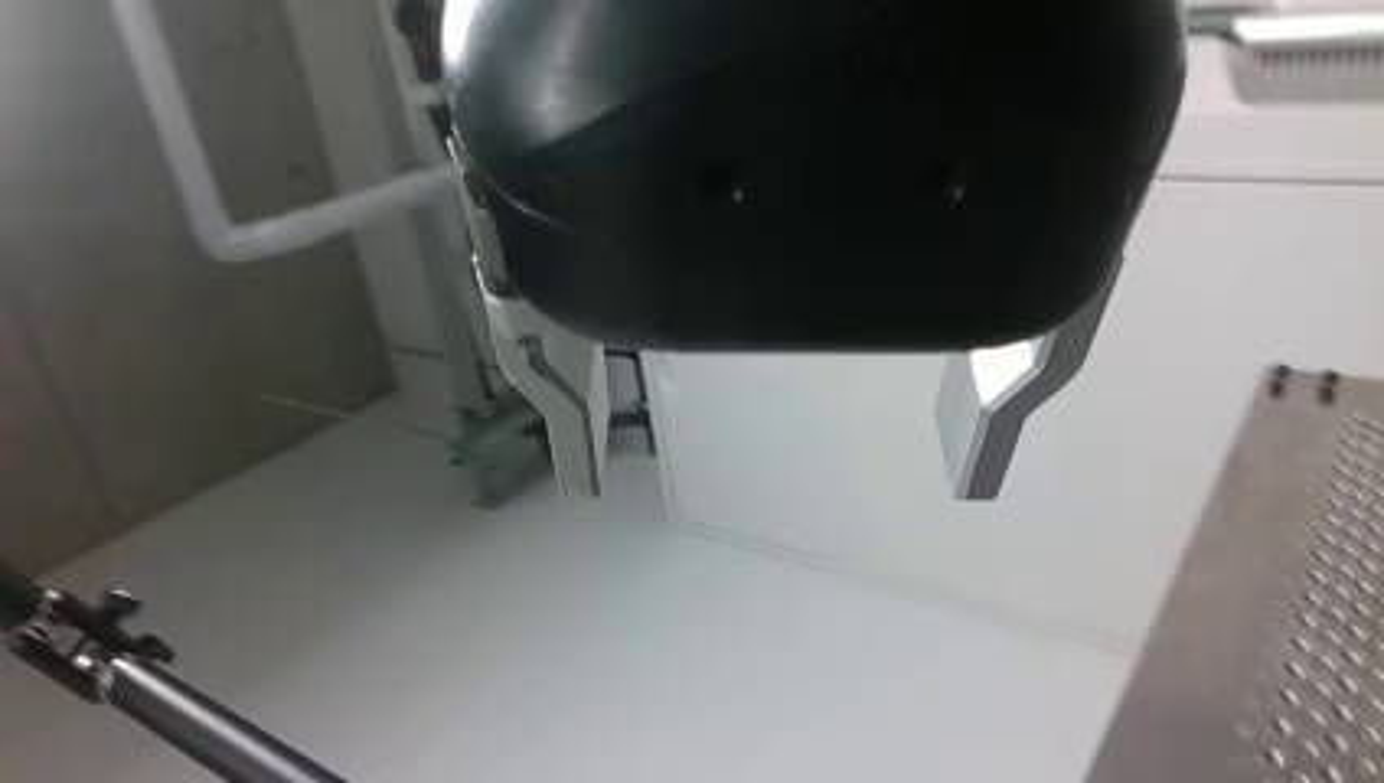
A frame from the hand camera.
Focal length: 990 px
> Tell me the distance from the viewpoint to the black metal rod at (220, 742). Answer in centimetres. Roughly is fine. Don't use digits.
fifty-three centimetres
